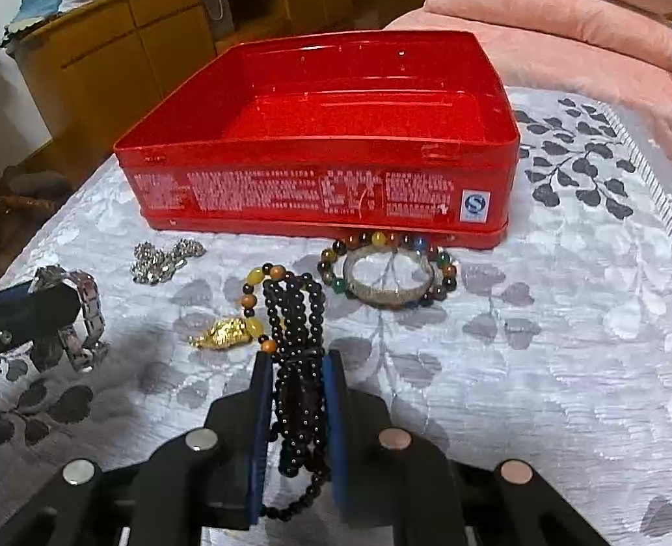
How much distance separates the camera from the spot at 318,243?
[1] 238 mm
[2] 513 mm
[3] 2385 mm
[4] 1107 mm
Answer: [1]
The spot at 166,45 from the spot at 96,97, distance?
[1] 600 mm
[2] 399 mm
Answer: [2]
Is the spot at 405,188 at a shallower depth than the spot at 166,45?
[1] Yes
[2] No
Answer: [1]
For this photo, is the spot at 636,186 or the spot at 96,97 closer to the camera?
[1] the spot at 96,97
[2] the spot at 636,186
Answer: [2]
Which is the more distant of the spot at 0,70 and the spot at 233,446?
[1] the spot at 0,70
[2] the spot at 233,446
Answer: [1]
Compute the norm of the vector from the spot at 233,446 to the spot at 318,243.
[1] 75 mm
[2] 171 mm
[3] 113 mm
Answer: [2]
